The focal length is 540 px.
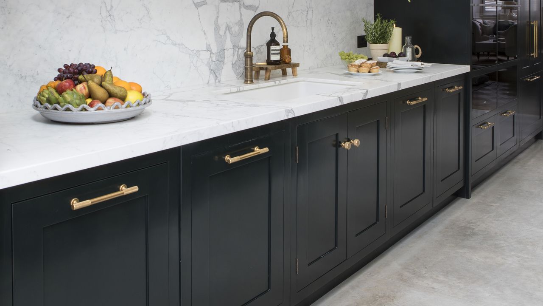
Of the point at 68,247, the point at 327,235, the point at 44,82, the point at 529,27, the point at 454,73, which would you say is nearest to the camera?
the point at 68,247

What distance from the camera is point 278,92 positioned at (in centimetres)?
282

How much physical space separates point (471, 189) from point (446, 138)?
65 cm

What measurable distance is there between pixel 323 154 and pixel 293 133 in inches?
9.8

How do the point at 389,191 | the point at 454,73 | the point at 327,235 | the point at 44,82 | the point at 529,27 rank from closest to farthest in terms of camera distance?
the point at 44,82 → the point at 327,235 → the point at 389,191 → the point at 454,73 → the point at 529,27

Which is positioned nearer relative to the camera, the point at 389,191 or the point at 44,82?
the point at 44,82

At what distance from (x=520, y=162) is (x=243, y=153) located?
3.71 m

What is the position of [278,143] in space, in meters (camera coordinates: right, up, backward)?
(0.03, 0.03, -1.89)

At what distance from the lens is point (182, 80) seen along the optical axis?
2.46 m

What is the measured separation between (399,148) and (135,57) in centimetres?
138

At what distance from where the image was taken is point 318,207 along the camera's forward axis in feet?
7.11

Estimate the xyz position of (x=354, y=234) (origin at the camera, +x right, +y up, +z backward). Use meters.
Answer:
(0.37, -0.37, -2.44)

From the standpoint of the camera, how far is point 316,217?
7.09 feet

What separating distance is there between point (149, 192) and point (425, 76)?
1938 millimetres

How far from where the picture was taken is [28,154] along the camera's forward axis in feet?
4.07

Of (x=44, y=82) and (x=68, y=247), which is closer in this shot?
(x=68, y=247)

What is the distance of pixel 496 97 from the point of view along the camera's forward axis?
3.97 metres

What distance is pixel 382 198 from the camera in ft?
8.69

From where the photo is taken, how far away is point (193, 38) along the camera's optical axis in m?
2.48

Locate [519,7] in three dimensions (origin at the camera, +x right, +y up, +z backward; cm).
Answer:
(196, 115, -429)

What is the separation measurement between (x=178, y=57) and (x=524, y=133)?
3.51m

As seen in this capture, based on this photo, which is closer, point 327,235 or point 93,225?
point 93,225

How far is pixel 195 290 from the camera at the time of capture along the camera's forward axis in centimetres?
161
